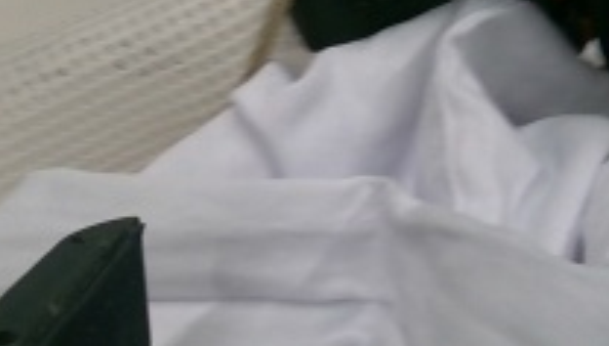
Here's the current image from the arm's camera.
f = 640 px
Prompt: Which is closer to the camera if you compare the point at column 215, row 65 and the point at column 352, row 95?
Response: the point at column 352, row 95

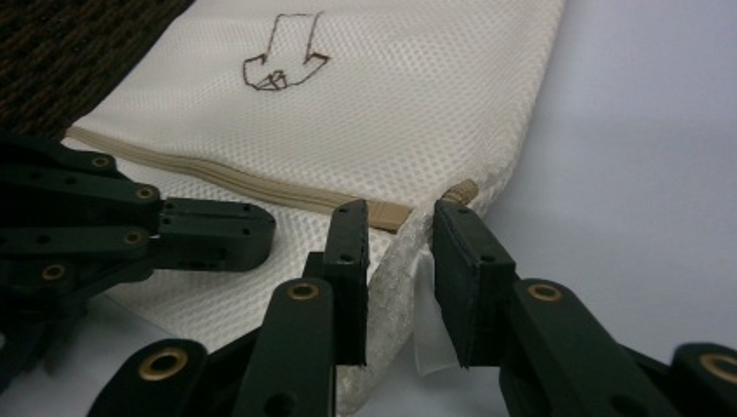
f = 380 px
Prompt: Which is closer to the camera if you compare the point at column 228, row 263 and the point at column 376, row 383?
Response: the point at column 376, row 383

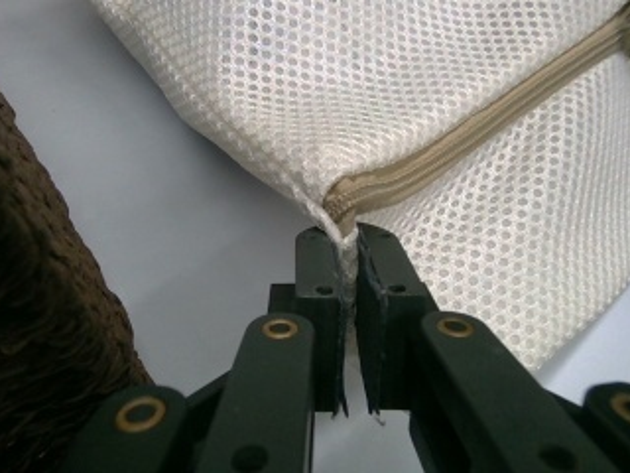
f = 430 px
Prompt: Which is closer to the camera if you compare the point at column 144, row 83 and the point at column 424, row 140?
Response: the point at column 424, row 140

